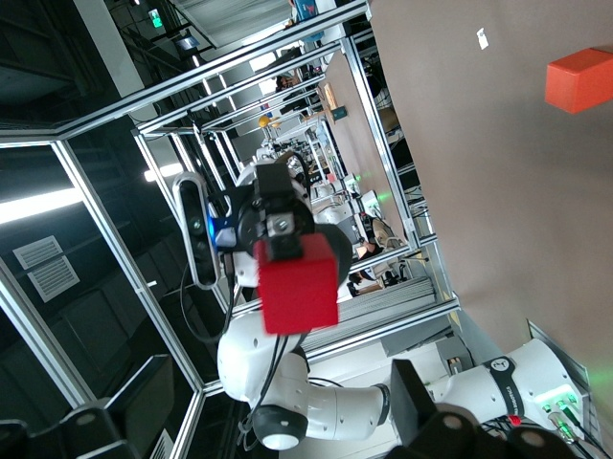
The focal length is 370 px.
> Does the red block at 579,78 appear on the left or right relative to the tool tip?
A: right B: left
A
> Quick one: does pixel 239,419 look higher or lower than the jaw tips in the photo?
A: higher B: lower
B
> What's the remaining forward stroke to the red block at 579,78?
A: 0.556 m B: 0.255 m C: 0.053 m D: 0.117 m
B
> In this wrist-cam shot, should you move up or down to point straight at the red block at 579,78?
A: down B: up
B
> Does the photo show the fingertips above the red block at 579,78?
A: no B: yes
A
